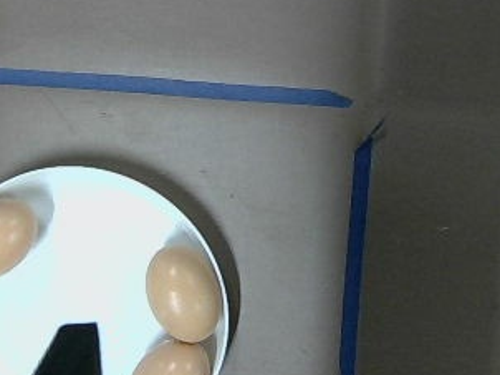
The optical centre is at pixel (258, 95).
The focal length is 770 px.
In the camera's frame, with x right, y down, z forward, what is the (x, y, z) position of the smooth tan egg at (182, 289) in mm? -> [-43, 110, 437]
